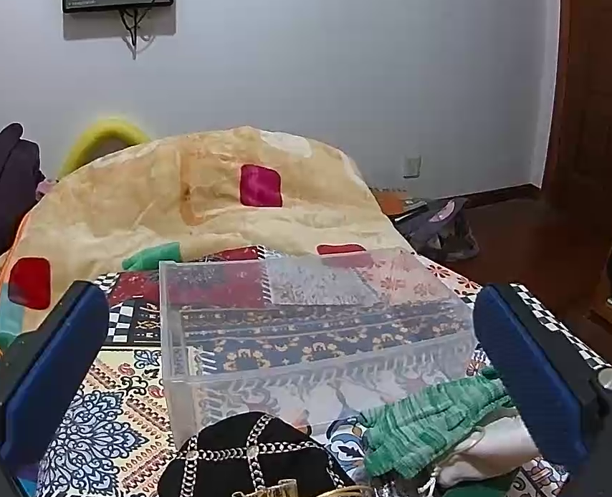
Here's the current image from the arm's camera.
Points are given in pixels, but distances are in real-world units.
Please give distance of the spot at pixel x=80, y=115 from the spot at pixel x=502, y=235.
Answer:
1864 mm
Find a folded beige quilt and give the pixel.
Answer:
x=221, y=185
